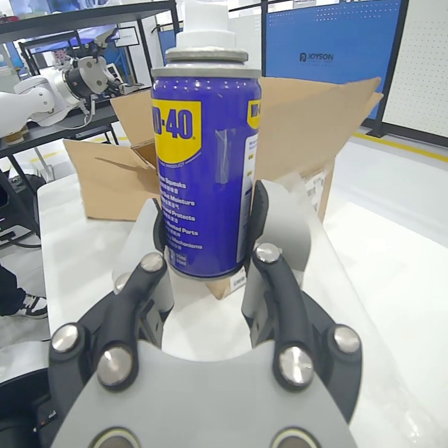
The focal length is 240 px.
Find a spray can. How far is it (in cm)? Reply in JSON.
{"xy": [205, 95], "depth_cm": 7.8}
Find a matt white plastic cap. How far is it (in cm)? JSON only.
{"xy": [205, 21], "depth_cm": 8.4}
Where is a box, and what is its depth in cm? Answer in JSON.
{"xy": [307, 120], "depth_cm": 24.9}
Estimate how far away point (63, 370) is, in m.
0.060
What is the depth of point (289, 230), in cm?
9.2
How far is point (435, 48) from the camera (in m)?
1.507
